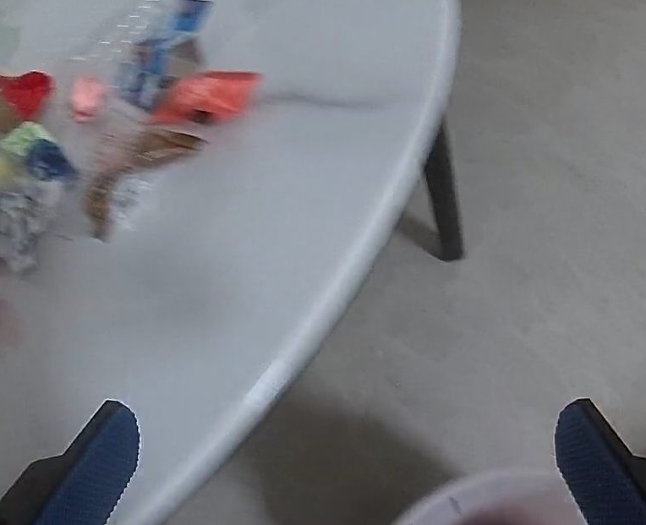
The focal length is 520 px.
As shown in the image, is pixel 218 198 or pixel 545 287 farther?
pixel 545 287

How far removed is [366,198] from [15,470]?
0.277m

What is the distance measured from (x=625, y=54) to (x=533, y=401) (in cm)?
109.5

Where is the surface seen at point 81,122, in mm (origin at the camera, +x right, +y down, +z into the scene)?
(-208, -120, 403)

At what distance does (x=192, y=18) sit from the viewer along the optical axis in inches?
15.17

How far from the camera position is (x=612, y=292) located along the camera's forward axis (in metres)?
0.970

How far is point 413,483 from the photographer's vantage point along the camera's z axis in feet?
2.917

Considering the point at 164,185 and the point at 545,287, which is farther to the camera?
the point at 545,287

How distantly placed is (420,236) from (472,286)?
169 millimetres

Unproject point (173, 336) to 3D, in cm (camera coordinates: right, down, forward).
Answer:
(-8.5, 4.2, 28.8)

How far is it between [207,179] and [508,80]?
123.9cm

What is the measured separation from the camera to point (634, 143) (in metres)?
1.133

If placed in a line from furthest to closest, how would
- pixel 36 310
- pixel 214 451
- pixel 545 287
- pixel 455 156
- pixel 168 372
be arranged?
1. pixel 455 156
2. pixel 545 287
3. pixel 36 310
4. pixel 168 372
5. pixel 214 451

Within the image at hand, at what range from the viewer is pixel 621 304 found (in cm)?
95.3

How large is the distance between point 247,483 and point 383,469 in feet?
0.887

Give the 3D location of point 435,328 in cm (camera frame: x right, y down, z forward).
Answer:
(22.7, 13.3, 103.2)

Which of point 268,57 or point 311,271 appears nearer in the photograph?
point 311,271

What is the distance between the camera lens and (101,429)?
0.099 m

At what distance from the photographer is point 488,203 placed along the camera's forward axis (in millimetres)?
1150

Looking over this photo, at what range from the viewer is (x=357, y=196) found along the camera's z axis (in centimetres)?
30.5

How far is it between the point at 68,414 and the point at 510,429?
82.4cm

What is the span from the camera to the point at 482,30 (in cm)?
146.7

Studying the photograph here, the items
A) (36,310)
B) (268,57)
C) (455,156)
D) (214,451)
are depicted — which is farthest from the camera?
(455,156)
